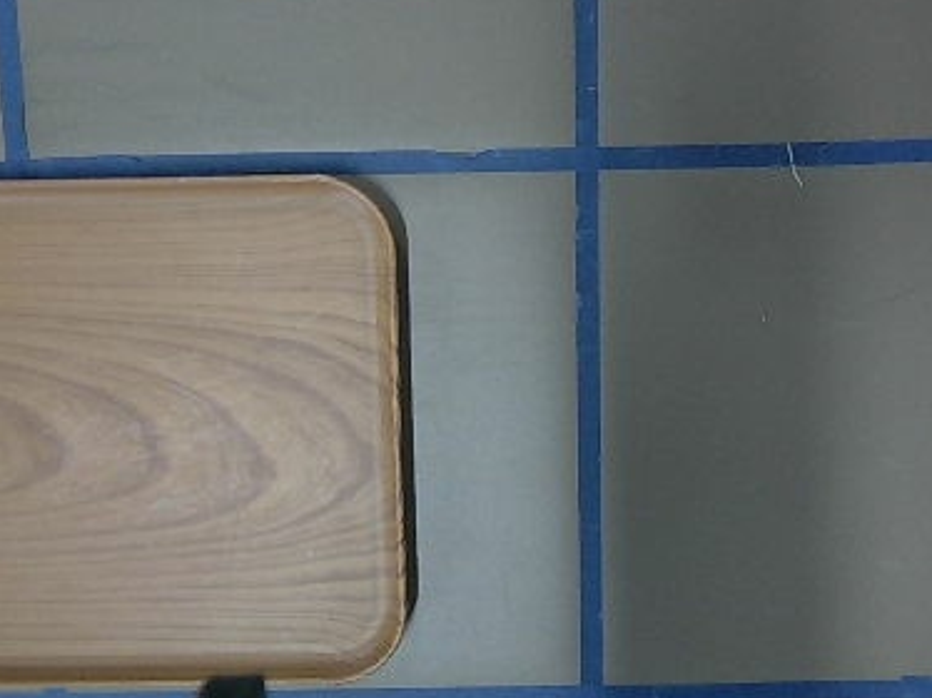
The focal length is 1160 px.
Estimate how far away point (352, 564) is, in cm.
51.0
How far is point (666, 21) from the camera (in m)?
0.482
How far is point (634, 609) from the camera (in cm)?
51.4
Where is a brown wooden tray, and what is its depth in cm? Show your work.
Location: (53, 432)
Edges: (54, 183), (63, 679)
Size in pixels = √((63 − 54)² + (679 − 183)²) = 496 px
Actual size ≈ 22.2 cm
Depth = focal length × actual size / size in pixels = 1160 × 22.2 / 496 = 51.9 cm
